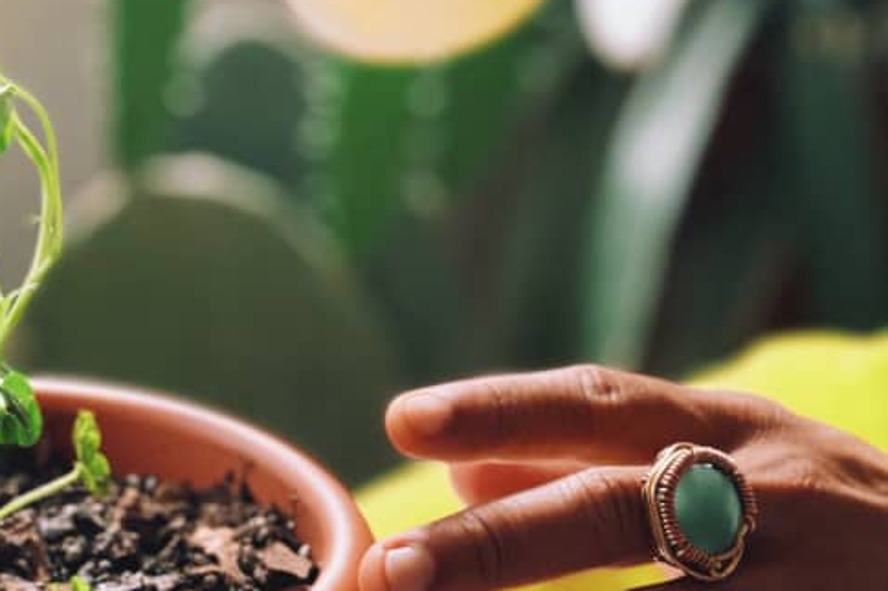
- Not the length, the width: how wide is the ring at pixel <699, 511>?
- 2.1 centimetres.
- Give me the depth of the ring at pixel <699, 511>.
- 64.2 centimetres.
